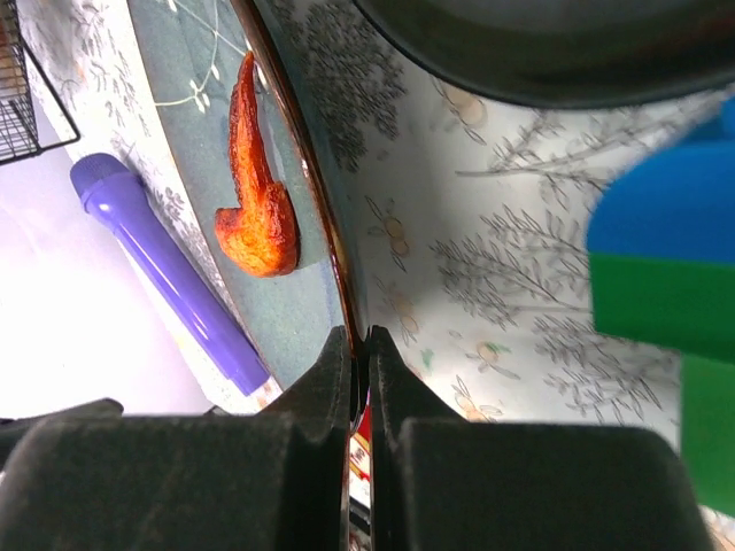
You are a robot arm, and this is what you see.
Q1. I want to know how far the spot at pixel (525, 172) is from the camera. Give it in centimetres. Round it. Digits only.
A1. 12

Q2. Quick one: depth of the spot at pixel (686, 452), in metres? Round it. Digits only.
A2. 0.09

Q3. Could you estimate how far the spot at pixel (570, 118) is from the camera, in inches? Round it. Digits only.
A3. 4

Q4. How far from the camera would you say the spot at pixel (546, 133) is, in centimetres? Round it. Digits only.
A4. 11

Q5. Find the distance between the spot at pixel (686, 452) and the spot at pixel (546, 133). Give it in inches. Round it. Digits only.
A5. 3

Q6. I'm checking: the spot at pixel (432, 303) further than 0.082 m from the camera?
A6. Yes.

